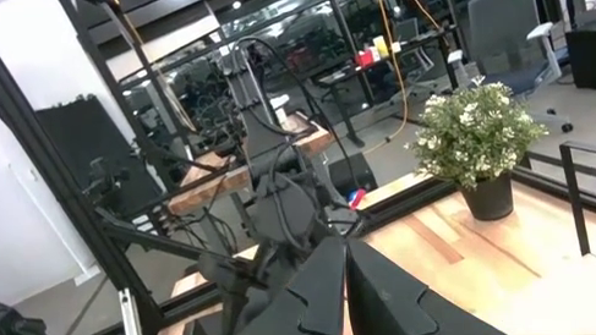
What is the Euclidean distance between the surface at [216, 188] and the surface at [391, 104], in cm? Return JSON. Answer: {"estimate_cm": 344}
What distance is the surface at [216, 188] from the camera at, in cm? Return JSON. Answer: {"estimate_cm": 180}
does the surface at [239, 291] exceed 23 cm in distance from the camera
Return JSON. Answer: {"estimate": true}
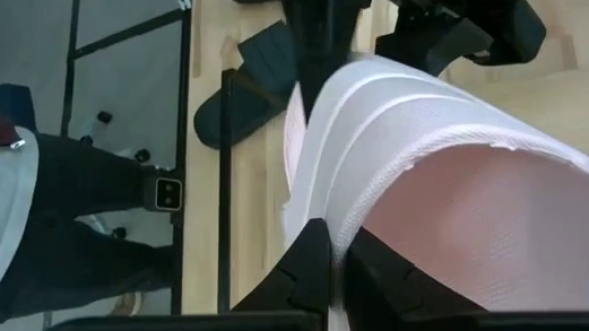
What is the Euclidean distance between the surface at [339, 188] and the surface at [332, 221], in cm? Return JSON. Answer: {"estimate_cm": 1}
What distance is the surface at [146, 15] from the camera at, in cm? Return JSON. Answer: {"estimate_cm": 202}
does the surface at [575, 34] exceed 65 cm in distance from the camera
Return JSON. Answer: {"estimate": false}
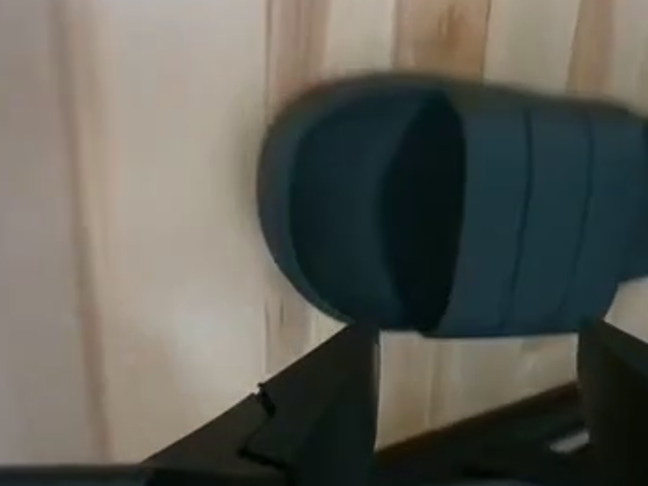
What is the Euclidean distance between the surface at [621, 13] and the surface at [102, 378], in cm? Return JSON. Answer: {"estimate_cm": 25}
What distance is the surface at [70, 85] from the camera at, in cm? Return JSON. Answer: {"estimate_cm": 17}
does the surface at [621, 240] exceed 10 cm in distance from the camera
Return JSON. Answer: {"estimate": true}
